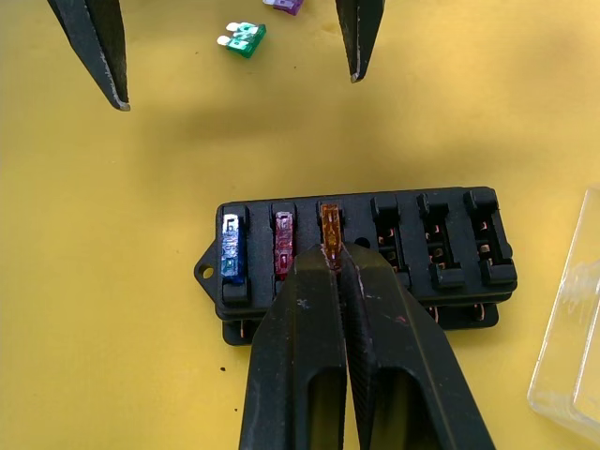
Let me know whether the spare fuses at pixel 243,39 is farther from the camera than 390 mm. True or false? False
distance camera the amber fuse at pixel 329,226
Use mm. 109
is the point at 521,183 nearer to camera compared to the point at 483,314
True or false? False
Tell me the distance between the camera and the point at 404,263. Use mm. 114
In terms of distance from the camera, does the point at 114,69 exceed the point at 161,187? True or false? False
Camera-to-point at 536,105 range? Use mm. 157
